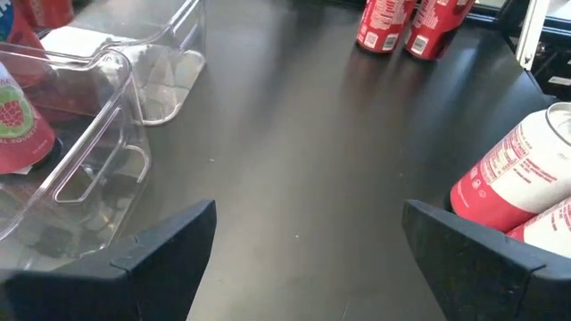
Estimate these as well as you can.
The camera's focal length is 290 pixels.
Gripper needs clearance from the red Coca-Cola can located at <387, 13>. Right or left?
left
Must the gripper travel right to line up horizontally with the red soda can located at <48, 19>, which stays where it is? (yes/no)
No.
fingertips past the red Coca-Cola can located at <387, 13> after moving the gripper 200 mm forward? (yes/no)
No.
